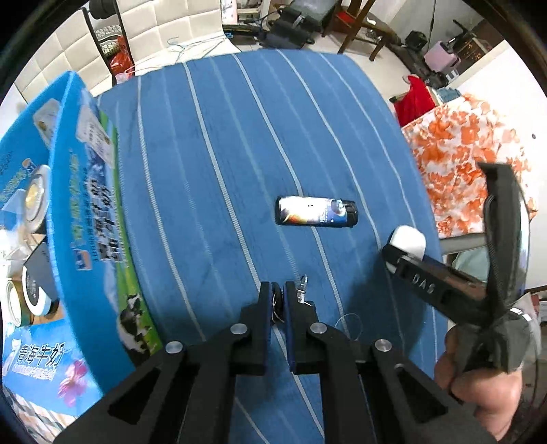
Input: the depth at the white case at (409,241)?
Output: 20.3 cm
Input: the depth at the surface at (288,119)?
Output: 23.2 cm
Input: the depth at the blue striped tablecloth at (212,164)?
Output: 21.0 cm
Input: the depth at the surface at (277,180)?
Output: 22.0 cm
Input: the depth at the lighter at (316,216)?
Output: 21.2 cm
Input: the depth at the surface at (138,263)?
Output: 18.4 cm
